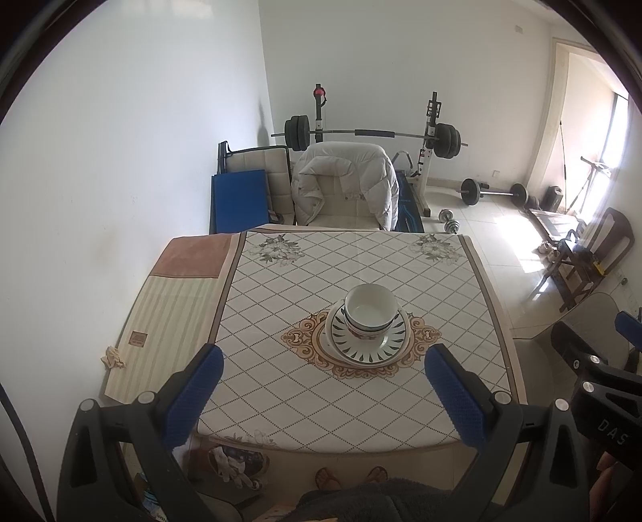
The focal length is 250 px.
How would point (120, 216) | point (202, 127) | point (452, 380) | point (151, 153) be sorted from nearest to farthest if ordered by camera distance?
point (452, 380), point (120, 216), point (151, 153), point (202, 127)

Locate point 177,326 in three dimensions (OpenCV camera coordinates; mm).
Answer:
(-426, 157, 624)

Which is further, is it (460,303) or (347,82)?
(347,82)

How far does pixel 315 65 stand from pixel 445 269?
2.07 m

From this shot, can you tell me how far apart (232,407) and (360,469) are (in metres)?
0.81

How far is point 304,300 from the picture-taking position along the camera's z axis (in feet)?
2.20

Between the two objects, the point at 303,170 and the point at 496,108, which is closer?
the point at 303,170

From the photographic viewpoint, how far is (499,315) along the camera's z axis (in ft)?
1.93

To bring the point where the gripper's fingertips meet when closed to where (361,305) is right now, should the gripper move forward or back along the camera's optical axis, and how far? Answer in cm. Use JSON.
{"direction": "forward", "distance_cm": 41.0}

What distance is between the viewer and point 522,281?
151.2 cm

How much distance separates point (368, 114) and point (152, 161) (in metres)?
1.95

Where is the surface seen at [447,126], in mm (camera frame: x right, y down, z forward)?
(1023, -1200, 1566)

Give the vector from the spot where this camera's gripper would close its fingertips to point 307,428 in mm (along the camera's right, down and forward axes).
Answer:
(-32, 296, 317)

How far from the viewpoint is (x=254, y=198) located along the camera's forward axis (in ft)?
4.08

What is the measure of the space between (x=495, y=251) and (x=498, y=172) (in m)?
1.19

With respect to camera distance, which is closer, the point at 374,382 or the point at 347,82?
the point at 374,382

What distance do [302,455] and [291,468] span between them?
72.0 centimetres

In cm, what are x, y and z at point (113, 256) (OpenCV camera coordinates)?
(-66.0, -5.3, 56.7)

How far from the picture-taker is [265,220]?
1266 millimetres

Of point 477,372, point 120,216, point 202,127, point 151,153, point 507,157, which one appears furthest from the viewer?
point 507,157

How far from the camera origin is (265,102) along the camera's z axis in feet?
5.80

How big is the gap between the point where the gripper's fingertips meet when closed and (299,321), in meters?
0.51

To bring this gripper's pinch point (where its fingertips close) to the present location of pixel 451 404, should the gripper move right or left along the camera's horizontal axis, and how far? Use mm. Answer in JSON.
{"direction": "right", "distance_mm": 56}

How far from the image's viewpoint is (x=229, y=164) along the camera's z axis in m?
1.24

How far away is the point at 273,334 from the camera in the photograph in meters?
0.60

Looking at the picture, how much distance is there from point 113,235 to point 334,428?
82.5 centimetres

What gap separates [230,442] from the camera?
42.2 centimetres
